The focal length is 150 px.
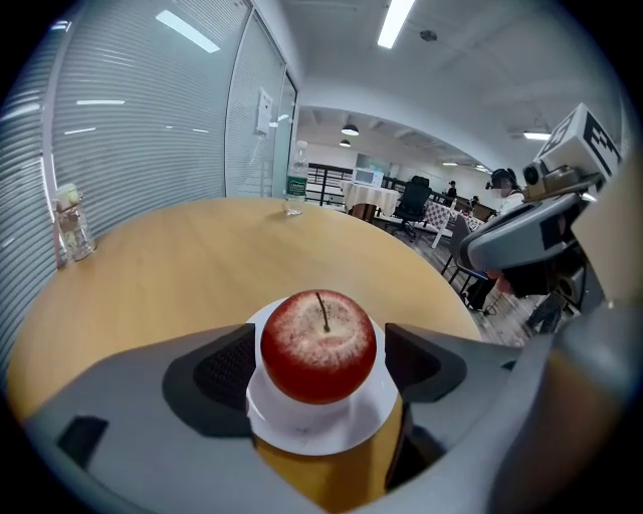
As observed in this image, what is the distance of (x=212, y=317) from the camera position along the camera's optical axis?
0.144m

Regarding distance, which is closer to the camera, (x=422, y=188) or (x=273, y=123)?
(x=273, y=123)

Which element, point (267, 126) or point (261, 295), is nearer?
point (261, 295)

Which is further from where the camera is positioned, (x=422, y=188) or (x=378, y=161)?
(x=378, y=161)

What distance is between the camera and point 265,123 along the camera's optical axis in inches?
53.32

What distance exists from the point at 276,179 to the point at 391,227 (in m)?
2.432

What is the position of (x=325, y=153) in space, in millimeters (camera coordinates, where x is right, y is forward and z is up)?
(101, 3781, 2906)

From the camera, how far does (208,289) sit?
0.175 metres

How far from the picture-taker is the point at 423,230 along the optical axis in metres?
3.365

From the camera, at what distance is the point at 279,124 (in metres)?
1.751

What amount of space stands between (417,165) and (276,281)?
5418mm

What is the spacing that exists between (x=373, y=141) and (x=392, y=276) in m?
4.803

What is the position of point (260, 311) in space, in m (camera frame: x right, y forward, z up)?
(-0.064, 0.149, -0.059)

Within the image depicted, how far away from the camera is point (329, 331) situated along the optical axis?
8.5 cm

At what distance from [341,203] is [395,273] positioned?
3.480 metres

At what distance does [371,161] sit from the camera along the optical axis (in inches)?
150.48

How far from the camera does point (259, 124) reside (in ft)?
4.071
